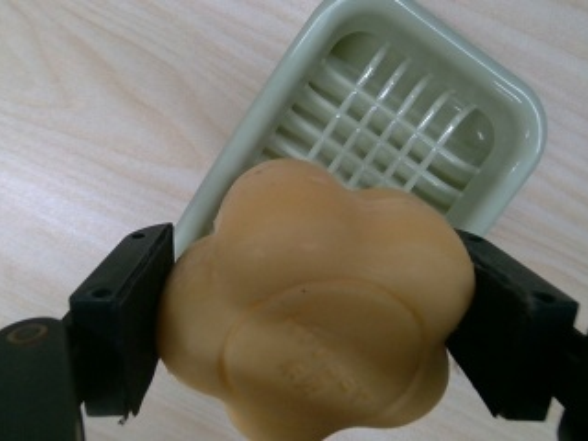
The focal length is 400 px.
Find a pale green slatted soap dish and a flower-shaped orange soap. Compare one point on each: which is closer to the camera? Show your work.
Pale green slatted soap dish: at (388, 105), depth ≈ 13.9 cm
Flower-shaped orange soap: at (316, 300), depth ≈ 6.9 cm
Depths: 6.9 < 13.9
Closer: flower-shaped orange soap
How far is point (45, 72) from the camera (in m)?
0.155
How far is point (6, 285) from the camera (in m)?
0.172
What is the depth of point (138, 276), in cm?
7.5
